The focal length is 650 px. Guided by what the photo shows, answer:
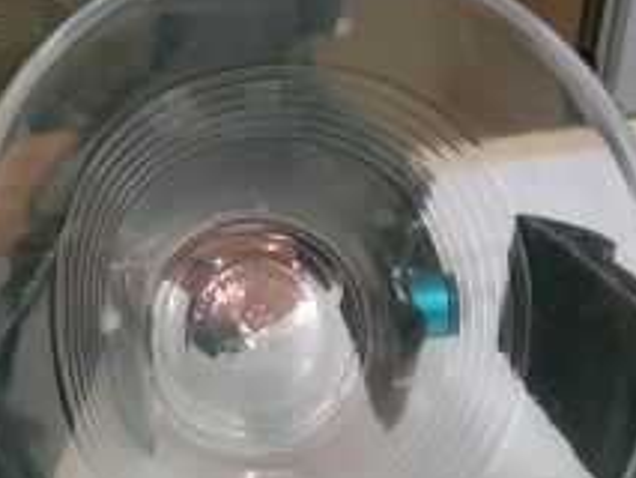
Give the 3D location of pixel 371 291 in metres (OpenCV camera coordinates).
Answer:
(0.011, 0.011, 0.141)

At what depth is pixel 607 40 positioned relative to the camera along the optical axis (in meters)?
1.95

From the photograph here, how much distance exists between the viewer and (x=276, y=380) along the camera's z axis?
13.1 cm

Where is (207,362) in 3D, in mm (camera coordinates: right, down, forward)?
(-22, 25, 128)

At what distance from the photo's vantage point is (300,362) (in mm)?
134

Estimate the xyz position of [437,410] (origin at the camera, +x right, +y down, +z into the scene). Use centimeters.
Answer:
(2.1, 3.2, 12.3)

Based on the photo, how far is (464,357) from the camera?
12.6 cm

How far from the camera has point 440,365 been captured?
0.13 m

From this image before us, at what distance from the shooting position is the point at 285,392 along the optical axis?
0.13 meters

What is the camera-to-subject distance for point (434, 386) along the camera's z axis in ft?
0.41

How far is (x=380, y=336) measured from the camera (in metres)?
0.14

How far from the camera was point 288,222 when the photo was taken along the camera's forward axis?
15.0 centimetres
